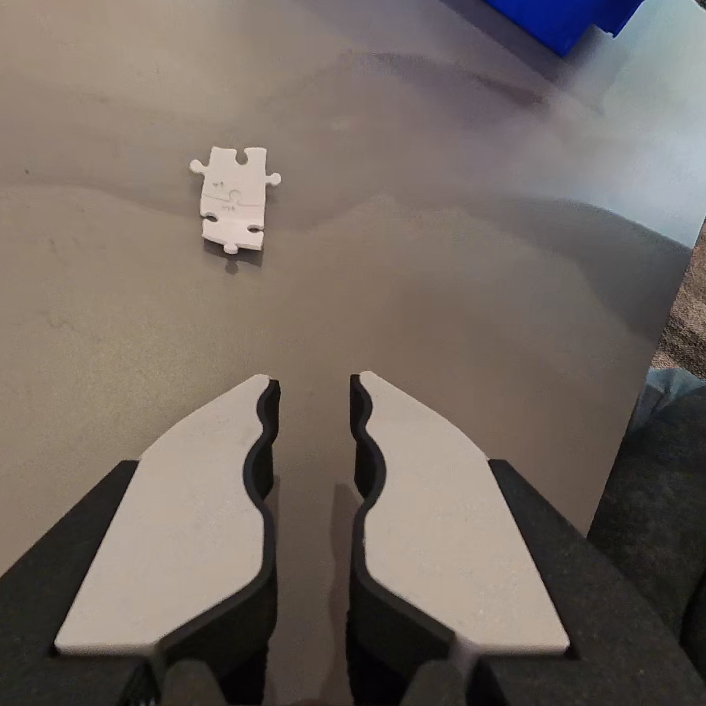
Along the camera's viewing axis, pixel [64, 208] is 19.7 centimeters out.
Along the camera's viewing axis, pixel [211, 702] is 4.9 centimeters out.
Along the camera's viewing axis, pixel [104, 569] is 6.6 centimeters out.
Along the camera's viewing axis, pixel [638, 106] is 36.3 centimeters out.
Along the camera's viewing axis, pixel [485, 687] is 5.7 centimeters out.
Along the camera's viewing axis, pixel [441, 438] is 10.0 centimeters out.
